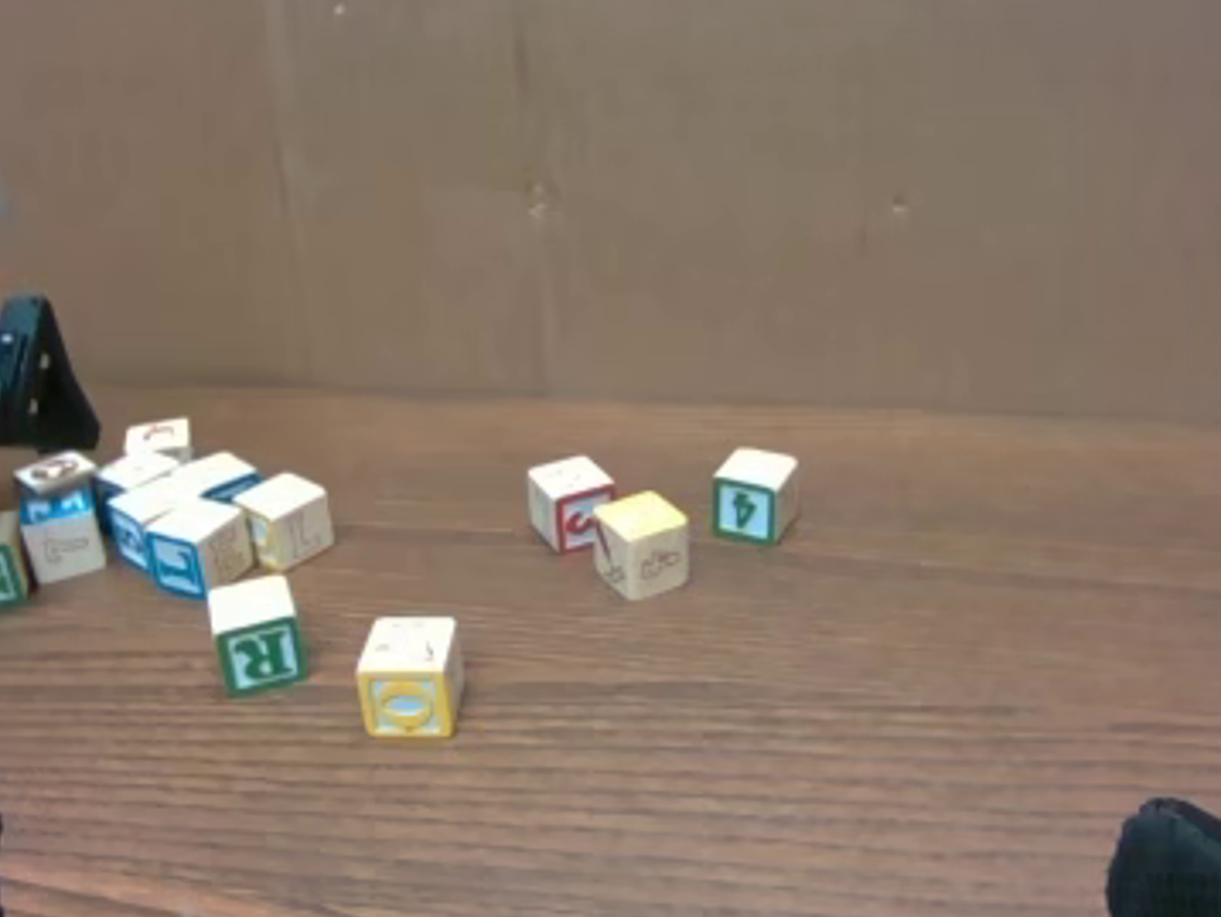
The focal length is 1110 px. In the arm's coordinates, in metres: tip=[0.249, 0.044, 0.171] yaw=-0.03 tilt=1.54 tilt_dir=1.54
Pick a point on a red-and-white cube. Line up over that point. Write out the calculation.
Red-and-white cube: at (567, 485)
Where the gripper would land: below the picture
Offset right in the picture ≈ -0.016 m
Offset up in the picture ≈ 0.355 m
Picture right, in the arm's axes = (cos(yaw), sin(yaw)) = (cos(-0.03), sin(-0.03)) = (1.000, -0.030)
Picture up, in the arm's axes = (-sin(yaw), cos(yaw)) = (0.030, 1.000)
Move = offset right · picture right + offset up · picture up = -0.016 · (1.000, -0.030) + 0.355 · (0.030, 1.000) = (-0.005, 0.355) m
Goal = tip + move = (0.249, 0.044) + (-0.005, 0.355) = (0.244, 0.399) m
Length of the move = √((-0.005)² + 0.355²) = 0.355 m
Lined up before moving (within 0.02 m)? 0.355 ≥ 0.02, so no
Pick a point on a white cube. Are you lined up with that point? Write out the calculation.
White cube: at (295, 533)
Where the gripper would land: below the picture
Offset right in the picture ≈ -0.137 m
Offset up in the picture ≈ 0.348 m
Picture right, in the arm's axes = (cos(yaw), sin(yaw)) = (cos(-0.03), sin(-0.03)) = (1.000, -0.030)
Picture up, in the arm's axes = (-sin(yaw), cos(yaw)) = (0.030, 1.000)
Move = offset right · picture right + offset up · picture up = -0.137 · (1.000, -0.030) + 0.348 · (0.030, 1.000) = (-0.127, 0.352) m
Goal = tip + move = (0.249, 0.044) + (-0.127, 0.352) = (0.122, 0.396) m
Length of the move = √((-0.127)² + 0.352²) = 0.374 m
Lined up (within 0.02 m)? 0.374 ≥ 0.02, so no
